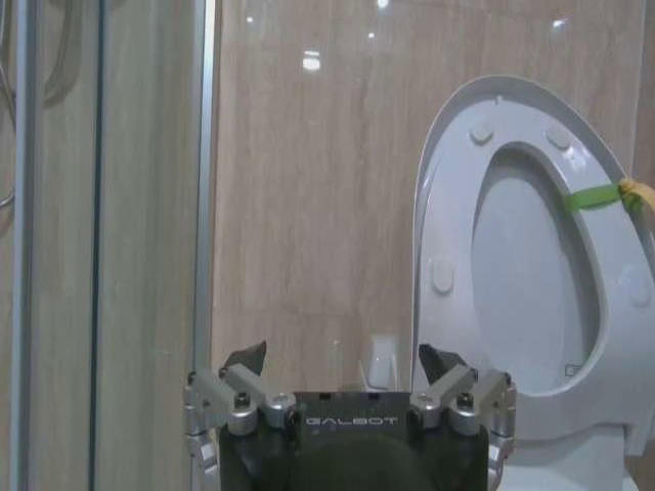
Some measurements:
Q1. If I drew a straight line from the lid at column 532, row 266 to pixel column 564, row 319, how long would it be?
A1. 82 mm

Q2. If I drew a straight line from pixel column 466, row 347 to pixel column 473, row 204, how long would it be?
A2. 169 mm

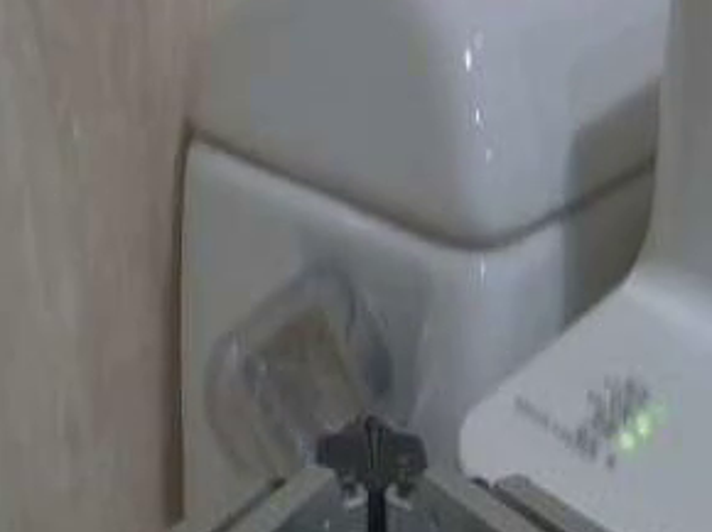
Q3. If I drew a straight line from pixel column 254, row 45 to pixel column 585, row 128, how long would it be?
A3. 121 mm

Q4. If I drew a straight line from pixel column 565, row 315 to pixel column 705, row 437, how long would it be?
A4. 80 mm

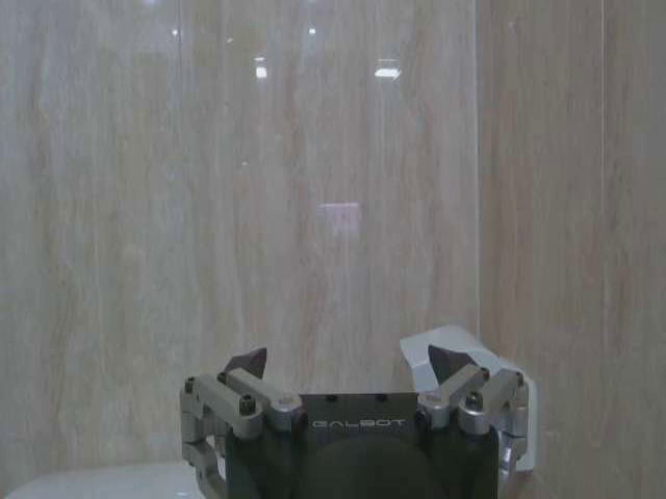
Q5. If I drew a straight line from pixel column 337, row 372 to the wall at column 349, row 365, how long would it be?
A5. 20 mm

Q6. If I drew a straight line from pixel column 108, row 173 to pixel column 202, row 157, how long would it be?
A6. 150 mm

